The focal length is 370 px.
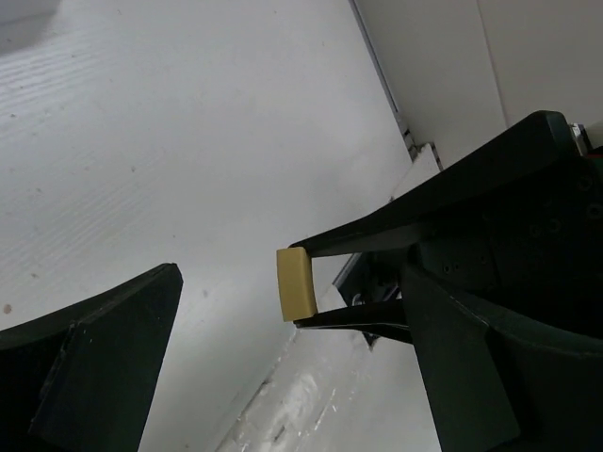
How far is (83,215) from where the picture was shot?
268 mm

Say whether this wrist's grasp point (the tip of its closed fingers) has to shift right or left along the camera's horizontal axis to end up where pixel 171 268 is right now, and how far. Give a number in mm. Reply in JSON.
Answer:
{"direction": "left", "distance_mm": 46}

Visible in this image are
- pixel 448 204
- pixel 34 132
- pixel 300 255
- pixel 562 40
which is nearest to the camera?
pixel 448 204

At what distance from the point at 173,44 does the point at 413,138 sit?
50.7 cm

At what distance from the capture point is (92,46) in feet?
0.922

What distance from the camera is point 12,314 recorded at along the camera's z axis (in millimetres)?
233

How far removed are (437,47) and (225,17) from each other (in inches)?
15.24

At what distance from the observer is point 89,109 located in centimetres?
27.6

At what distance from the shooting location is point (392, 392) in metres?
0.554

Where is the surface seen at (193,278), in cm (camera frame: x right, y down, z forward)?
(-9.9, 4.2, 32.9)

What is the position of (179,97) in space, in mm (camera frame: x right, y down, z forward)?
(-113, -121, 332)

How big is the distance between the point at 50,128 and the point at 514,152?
0.286 m

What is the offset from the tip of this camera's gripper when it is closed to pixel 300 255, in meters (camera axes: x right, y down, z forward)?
(0.004, -0.005, 0.016)

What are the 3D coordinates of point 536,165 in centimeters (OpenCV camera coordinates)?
(7.9, -2.2, 12.4)

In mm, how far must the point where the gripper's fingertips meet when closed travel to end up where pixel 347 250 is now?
41

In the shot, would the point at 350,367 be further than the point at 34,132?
Yes

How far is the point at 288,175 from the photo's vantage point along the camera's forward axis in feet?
1.402

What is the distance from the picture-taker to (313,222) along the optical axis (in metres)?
0.453

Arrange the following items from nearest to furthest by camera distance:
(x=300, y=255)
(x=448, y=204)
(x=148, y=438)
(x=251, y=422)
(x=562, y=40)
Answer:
(x=448, y=204)
(x=300, y=255)
(x=148, y=438)
(x=251, y=422)
(x=562, y=40)

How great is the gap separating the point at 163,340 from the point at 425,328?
0.092m

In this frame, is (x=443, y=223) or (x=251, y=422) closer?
(x=443, y=223)

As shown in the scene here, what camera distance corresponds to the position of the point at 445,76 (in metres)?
0.626

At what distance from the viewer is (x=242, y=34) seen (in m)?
0.393

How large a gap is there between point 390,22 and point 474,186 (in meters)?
0.584

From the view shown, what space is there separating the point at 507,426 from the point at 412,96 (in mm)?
683

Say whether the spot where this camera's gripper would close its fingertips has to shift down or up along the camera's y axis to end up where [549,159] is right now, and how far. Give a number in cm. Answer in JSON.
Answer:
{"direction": "up", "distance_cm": 4.0}

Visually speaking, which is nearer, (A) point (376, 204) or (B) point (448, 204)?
(B) point (448, 204)
